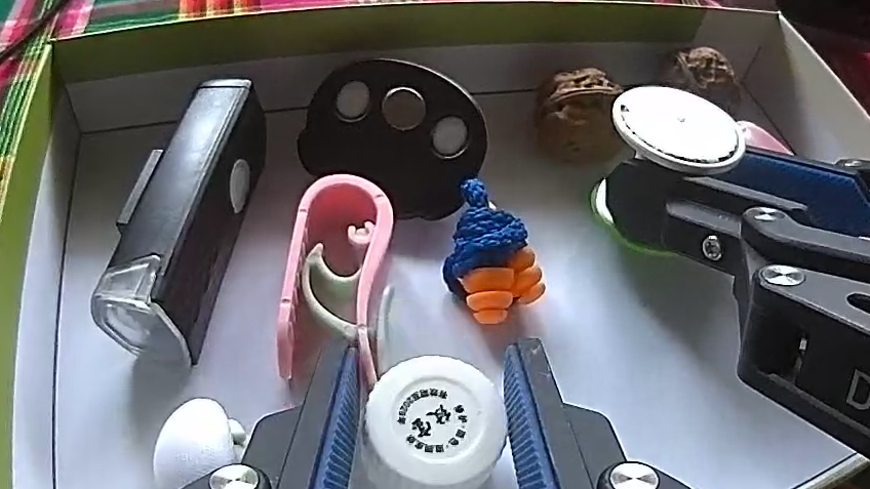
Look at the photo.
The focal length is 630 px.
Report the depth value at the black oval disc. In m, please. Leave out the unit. 0.150
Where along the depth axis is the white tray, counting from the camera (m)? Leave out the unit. 0.128
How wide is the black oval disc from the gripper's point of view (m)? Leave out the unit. 0.046
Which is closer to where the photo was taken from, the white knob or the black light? white knob
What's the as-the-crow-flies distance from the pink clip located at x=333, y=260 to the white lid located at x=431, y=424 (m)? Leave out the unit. 0.044
